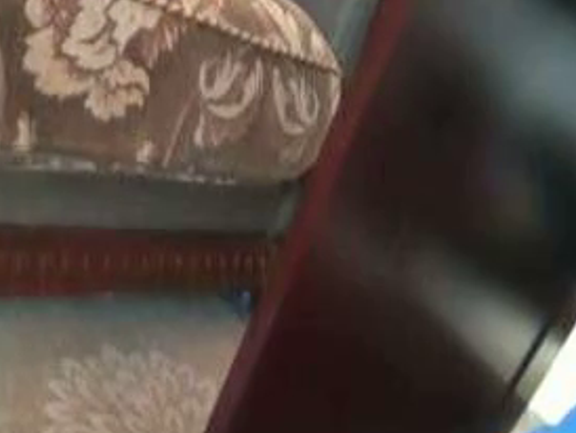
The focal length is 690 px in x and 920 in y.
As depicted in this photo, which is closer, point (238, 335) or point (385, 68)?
point (385, 68)

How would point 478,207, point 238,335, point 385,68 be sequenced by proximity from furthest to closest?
1. point 238,335
2. point 478,207
3. point 385,68

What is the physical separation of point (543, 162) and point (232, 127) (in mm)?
431

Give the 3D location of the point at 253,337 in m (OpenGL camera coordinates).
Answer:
(-0.039, -0.099, -0.746)

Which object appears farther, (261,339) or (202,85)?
(202,85)

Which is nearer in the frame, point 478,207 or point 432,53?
point 432,53

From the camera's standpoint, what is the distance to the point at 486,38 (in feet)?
2.56

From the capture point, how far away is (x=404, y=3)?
66.7 centimetres

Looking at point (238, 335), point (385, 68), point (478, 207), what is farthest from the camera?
point (238, 335)

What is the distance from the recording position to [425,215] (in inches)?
33.63

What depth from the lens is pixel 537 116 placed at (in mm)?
954

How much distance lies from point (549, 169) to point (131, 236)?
0.61 metres

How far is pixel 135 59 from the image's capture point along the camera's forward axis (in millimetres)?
849

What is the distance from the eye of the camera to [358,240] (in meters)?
0.77

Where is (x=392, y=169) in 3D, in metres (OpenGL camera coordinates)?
(0.104, 0.034, -0.760)

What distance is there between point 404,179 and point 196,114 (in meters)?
0.31

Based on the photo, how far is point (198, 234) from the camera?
1185mm

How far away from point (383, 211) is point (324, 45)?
467 millimetres

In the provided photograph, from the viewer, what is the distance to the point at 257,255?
52.11 inches

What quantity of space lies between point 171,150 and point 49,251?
0.21 m

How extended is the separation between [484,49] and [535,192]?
332 mm

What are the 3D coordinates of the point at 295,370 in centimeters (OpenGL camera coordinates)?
(0.7, -13.4, -79.9)

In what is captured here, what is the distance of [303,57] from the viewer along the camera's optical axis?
1127mm
